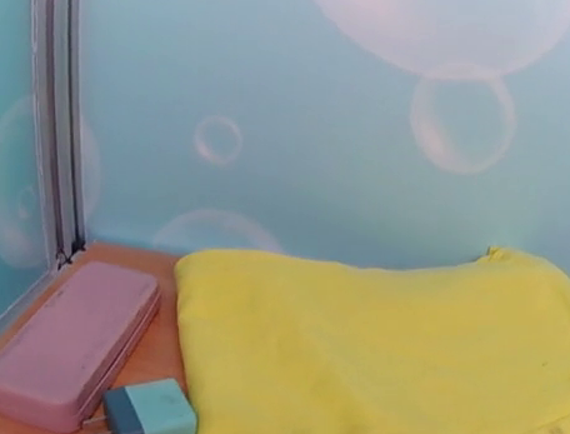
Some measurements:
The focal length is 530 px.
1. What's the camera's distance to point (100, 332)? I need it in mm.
approx. 335 mm
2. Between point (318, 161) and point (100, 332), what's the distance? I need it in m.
approx. 0.261 m
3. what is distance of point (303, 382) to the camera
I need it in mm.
approx. 312 mm
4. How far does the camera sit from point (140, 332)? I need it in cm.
approx. 36.1 cm
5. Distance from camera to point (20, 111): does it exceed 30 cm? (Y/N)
Y
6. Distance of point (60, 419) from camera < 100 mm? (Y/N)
N
